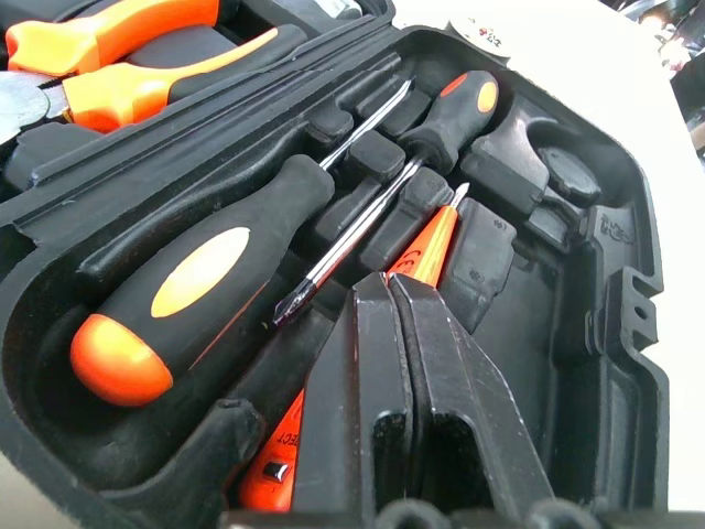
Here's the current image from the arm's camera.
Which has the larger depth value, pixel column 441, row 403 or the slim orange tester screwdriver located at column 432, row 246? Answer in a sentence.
It would be the slim orange tester screwdriver located at column 432, row 246.

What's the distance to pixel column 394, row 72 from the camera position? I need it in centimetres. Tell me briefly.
About 20.1cm from the camera.

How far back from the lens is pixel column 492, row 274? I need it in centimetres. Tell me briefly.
Approximately 13.4cm.

